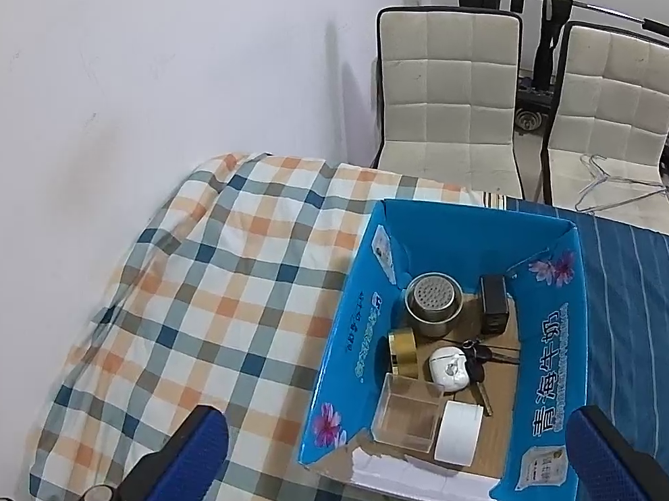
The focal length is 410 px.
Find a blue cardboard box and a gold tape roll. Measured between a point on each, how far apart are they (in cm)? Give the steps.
Blue cardboard box: pixel (468, 243), depth ≈ 50.8 cm
Gold tape roll: pixel (400, 340), depth ≈ 44.8 cm
Offset in the image plane ≈ 14.1 cm
Depth offset = 50.8 - 44.8 = 6.0 cm
Straight-line distance = sqrt(offset in the image plane^2 + depth offset^2) = sqrt(14.1^2 + 6.0^2) = 15.3 cm
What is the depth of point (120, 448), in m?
0.43
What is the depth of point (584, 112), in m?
1.04
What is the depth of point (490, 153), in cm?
115.2
